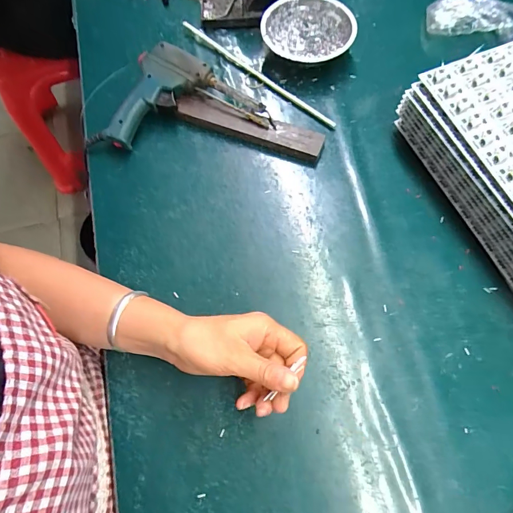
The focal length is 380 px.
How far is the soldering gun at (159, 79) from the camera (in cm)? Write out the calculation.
Opposite edges: (86, 146), (253, 99)
True span: about 23.7 cm
Span in the image = sqrt((253 - 86)^2 + (146 - 99)^2) = 173 px
Depth = focal length * true span / span in the image = 380 * 23.7 / 173 = 52.1 cm
